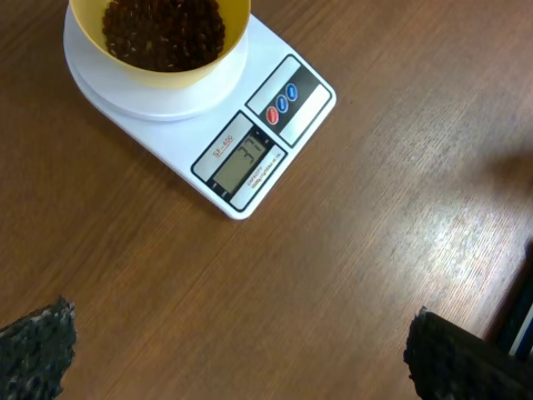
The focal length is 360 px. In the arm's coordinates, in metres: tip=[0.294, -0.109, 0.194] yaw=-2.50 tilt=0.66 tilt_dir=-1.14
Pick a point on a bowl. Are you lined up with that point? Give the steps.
Bowl: at (149, 79)
Going straight down, the gripper lands at: (204, 287)
Offset right in the image ≈ -0.045 m
Offset up in the image ≈ 0.141 m
Image right, in the arm's axes = (cos(yaw), sin(yaw)) = (cos(-2.50), sin(-2.50)) = (-0.801, -0.598)
Image up, in the arm's axes = (-sin(yaw), cos(yaw)) = (0.598, -0.801)
Move = offset right × image right + offset up × image up = -0.045 × (-0.801, -0.598) + 0.141 × (0.598, -0.801) = (0.120, -0.086) m
New position = tip + move = (0.294, -0.109) + (0.120, -0.086) = (0.414, -0.195) m
Length of the move = √(0.120² + (-0.086)²) = 0.148 m
Lined up (within 0.02 m)? 0.148 ≥ 0.02, so no
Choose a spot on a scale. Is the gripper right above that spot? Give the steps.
Scale: at (228, 128)
Going straight down, the gripper lands at: (204, 287)
Offset right in the image ≈ 0.014 m
Offset up in the image ≈ 0.129 m
Image right, in the arm's axes = (cos(yaw), sin(yaw)) = (cos(-2.50), sin(-2.50)) = (-0.801, -0.598)
Image up, in the arm's axes = (-sin(yaw), cos(yaw)) = (0.598, -0.801)
Move = offset right × image right + offset up × image up = 0.014 × (-0.801, -0.598) + 0.129 × (0.598, -0.801) = (0.066, -0.112) m
New position = tip + move = (0.294, -0.109) + (0.066, -0.112) = (0.360, -0.221) m
Length of the move = √(0.066² + (-0.112)²) = 0.130 m
Lined up (within 0.02 m)? 0.130 ≥ 0.02, so no
